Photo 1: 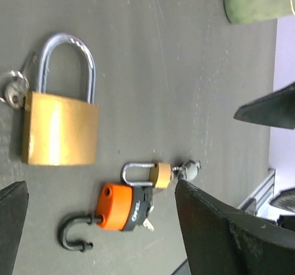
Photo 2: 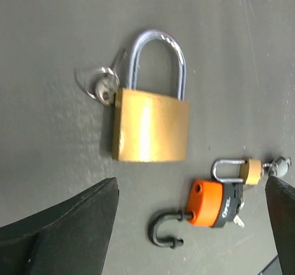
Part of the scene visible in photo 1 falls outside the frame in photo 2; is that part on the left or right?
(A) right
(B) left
A
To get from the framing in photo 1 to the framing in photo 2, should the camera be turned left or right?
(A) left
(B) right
A
